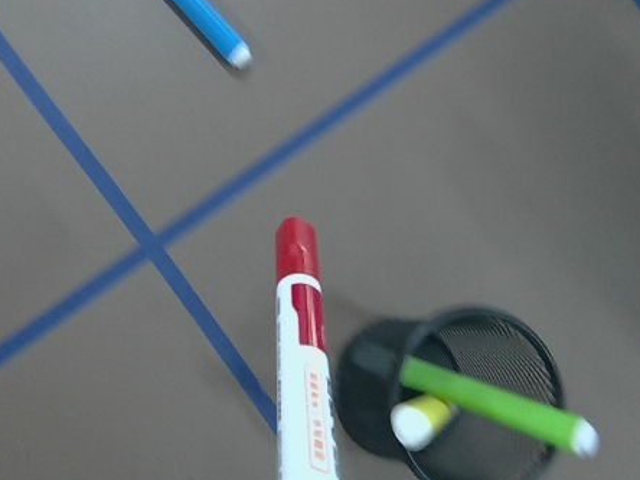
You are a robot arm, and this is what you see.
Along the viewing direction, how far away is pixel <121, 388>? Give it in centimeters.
Around 37 centimeters.

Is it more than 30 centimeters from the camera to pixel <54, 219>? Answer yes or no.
yes

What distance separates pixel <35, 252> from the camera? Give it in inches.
Depth: 14 inches.

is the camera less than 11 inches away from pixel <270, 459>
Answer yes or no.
no

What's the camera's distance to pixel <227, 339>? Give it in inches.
That's 15 inches.

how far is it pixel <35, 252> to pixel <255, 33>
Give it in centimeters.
About 19 centimeters, straight-line.

